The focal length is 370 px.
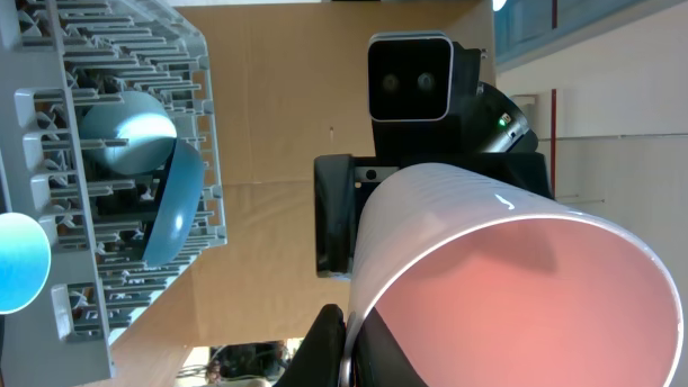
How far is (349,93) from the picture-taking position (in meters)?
0.872

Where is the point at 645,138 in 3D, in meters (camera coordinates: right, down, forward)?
(1.690, -0.306, 1.998)

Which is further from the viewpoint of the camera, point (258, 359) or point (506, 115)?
point (258, 359)

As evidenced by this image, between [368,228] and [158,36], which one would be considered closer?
[368,228]

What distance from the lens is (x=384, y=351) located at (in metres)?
0.068

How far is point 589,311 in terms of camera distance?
100mm

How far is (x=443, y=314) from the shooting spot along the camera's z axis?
0.446 ft

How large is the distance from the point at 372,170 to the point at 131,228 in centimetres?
39.0

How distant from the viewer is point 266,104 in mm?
858

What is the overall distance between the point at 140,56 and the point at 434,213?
0.669 metres

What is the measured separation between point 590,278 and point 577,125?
283.3cm

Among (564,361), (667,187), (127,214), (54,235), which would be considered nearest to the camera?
(564,361)

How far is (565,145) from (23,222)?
299.3 centimetres

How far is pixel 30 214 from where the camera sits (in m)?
0.349

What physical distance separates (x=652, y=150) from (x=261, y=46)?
2.218 metres

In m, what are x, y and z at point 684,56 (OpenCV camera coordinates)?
(1.528, -0.615, 1.602)

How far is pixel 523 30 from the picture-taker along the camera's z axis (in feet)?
8.712

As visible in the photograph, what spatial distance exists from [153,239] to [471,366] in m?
0.454

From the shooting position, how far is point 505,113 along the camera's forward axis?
10.33 inches

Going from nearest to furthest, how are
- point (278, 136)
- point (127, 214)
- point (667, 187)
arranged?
1. point (127, 214)
2. point (278, 136)
3. point (667, 187)

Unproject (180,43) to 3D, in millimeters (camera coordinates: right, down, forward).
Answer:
(-317, -292, 709)

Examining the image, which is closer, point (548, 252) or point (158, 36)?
point (548, 252)

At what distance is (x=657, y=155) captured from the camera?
77.15 inches
